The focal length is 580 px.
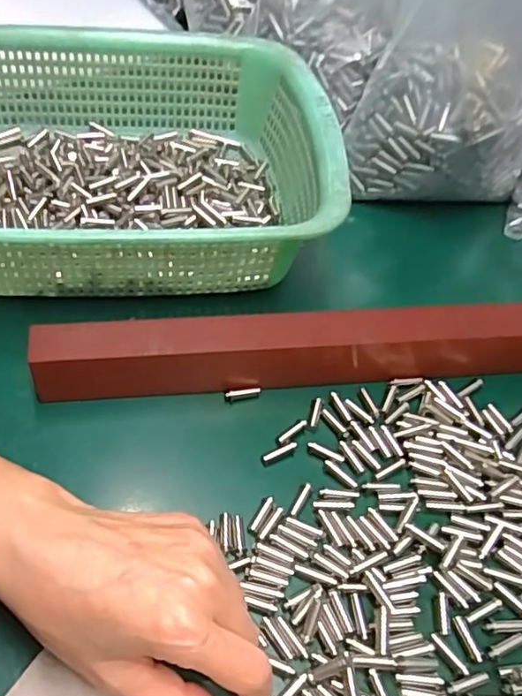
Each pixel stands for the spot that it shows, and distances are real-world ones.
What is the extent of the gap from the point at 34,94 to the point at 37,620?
396mm

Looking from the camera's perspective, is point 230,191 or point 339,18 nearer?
point 230,191

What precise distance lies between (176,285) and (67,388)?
9.8cm

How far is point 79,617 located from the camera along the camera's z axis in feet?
0.652

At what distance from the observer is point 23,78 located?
1.464ft

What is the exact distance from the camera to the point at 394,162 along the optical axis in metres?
0.458

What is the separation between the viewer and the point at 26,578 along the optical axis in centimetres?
20.5

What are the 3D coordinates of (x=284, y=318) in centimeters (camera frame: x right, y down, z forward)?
(1.2, -1.5, 33.5)

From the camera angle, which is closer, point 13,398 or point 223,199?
point 13,398

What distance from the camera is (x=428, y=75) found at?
1.436ft

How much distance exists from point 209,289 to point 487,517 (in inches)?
8.31

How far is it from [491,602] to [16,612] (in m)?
0.217

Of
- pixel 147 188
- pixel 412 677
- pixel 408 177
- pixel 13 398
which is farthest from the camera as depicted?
pixel 408 177

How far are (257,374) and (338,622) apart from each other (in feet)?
0.472

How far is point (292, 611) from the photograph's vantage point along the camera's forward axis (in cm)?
26.1

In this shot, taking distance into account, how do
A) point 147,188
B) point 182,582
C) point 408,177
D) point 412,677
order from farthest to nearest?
point 408,177, point 147,188, point 412,677, point 182,582

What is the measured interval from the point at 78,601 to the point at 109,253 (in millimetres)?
199

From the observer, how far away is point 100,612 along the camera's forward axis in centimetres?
19.7

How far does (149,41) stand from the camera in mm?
449

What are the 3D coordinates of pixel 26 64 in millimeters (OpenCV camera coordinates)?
(-174, -205, 439)

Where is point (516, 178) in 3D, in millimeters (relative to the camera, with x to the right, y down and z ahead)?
(193, -126, 485)

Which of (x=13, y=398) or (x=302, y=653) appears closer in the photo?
(x=302, y=653)

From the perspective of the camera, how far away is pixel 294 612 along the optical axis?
0.856 feet
